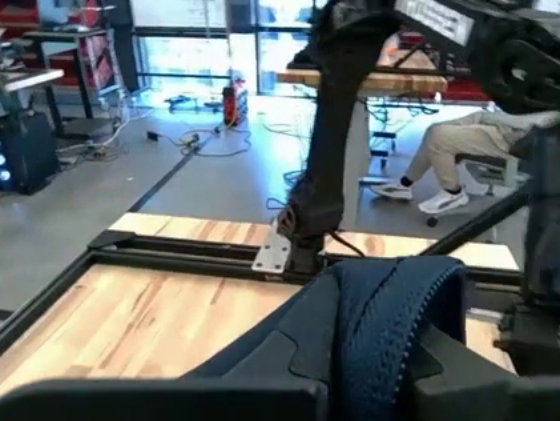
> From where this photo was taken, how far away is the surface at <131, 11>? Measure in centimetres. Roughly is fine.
467 centimetres
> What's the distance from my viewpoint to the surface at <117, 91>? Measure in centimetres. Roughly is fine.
484 centimetres
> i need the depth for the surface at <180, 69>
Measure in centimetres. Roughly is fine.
490 centimetres
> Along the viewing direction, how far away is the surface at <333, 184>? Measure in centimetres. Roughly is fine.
60 centimetres
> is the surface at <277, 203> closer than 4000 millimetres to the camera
yes
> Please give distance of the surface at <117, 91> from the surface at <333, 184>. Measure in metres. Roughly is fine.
4.79 metres
